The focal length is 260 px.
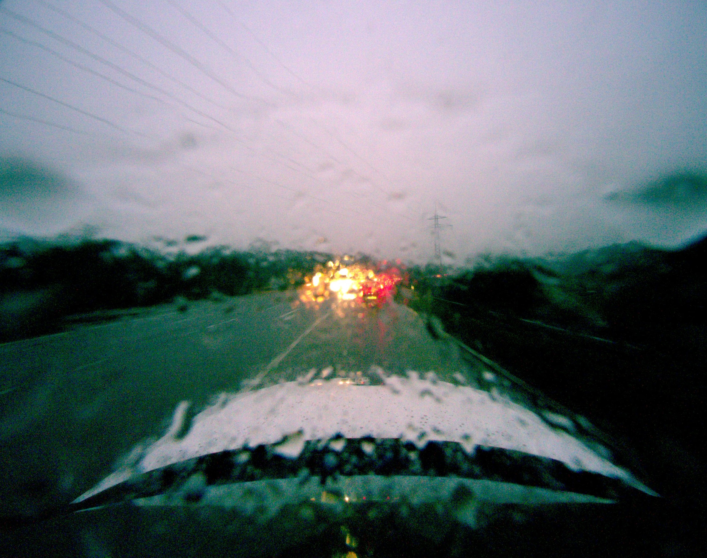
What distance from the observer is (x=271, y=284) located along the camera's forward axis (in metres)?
34.1

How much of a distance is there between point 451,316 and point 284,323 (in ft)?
19.3

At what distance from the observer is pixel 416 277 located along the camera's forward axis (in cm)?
1730

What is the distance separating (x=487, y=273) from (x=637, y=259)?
2577 centimetres

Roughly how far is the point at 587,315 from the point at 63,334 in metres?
16.7

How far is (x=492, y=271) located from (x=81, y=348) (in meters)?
16.5

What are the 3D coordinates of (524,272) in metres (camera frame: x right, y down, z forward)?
(8.15, -0.27, 13.02)

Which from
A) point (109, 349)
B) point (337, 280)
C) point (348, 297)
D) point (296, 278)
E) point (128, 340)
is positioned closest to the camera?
point (109, 349)

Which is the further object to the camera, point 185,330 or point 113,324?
point 113,324

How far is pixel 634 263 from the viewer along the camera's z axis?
27796mm

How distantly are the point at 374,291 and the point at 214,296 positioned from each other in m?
17.1

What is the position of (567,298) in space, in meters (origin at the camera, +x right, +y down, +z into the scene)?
(8.21, 0.81, 10.40)

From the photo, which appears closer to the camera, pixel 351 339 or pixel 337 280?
pixel 351 339

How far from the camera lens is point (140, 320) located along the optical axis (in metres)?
10.7

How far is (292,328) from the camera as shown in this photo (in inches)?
319

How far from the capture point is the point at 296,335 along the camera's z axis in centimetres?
694

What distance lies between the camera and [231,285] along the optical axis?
26885mm

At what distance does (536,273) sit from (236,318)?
13036 millimetres

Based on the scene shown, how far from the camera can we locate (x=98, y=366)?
4.75m

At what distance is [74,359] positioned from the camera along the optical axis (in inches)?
207

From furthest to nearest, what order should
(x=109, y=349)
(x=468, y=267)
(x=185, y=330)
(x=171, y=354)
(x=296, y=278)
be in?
(x=296, y=278) > (x=468, y=267) > (x=185, y=330) > (x=109, y=349) > (x=171, y=354)

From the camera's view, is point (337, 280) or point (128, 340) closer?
point (128, 340)

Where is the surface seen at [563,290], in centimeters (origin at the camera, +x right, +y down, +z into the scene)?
(884, 57, 1141)
